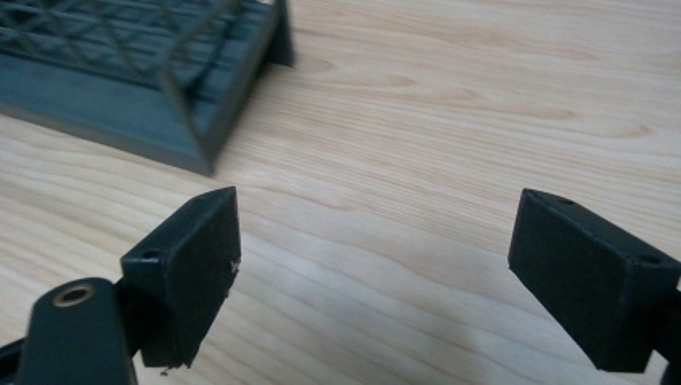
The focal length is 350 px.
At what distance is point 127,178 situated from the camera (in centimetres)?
16.4

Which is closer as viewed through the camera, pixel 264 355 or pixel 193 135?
pixel 264 355

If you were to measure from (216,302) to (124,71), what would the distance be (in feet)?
0.502

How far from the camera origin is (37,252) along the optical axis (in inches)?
5.59

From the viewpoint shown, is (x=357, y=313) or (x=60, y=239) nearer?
(x=357, y=313)

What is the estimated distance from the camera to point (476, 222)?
14.3 cm

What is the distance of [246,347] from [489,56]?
0.205 metres

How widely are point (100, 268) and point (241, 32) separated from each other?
124 mm

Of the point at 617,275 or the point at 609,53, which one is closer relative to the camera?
the point at 617,275

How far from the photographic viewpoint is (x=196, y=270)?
7.2cm

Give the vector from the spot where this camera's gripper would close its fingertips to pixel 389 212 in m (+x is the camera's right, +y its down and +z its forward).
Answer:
(0.012, 0.002, 0.035)

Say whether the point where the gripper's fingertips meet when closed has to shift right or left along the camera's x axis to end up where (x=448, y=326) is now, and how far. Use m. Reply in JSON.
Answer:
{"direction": "right", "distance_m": 0.028}

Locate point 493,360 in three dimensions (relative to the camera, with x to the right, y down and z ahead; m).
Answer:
(0.050, 0.054, 0.112)

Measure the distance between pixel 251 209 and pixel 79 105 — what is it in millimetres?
108

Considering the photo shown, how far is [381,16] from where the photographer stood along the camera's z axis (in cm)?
24.7

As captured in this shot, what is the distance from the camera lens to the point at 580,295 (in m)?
0.071

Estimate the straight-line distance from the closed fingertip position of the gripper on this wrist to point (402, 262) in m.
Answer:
0.033

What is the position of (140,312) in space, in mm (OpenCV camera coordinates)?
(-36, 22, 63)

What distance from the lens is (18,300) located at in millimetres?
130

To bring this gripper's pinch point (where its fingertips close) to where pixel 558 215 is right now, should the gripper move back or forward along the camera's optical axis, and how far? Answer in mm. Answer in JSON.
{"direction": "back", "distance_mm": 36}

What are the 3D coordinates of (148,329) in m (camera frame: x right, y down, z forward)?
(-0.036, 0.026, 0.065)

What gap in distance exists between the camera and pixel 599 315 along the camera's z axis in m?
0.067

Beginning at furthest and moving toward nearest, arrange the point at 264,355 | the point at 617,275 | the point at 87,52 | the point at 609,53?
1. the point at 609,53
2. the point at 87,52
3. the point at 264,355
4. the point at 617,275

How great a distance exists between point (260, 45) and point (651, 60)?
0.222 metres

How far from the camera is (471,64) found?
0.207 m

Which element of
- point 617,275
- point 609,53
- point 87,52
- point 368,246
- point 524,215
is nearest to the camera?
point 617,275

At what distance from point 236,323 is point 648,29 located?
0.961 ft
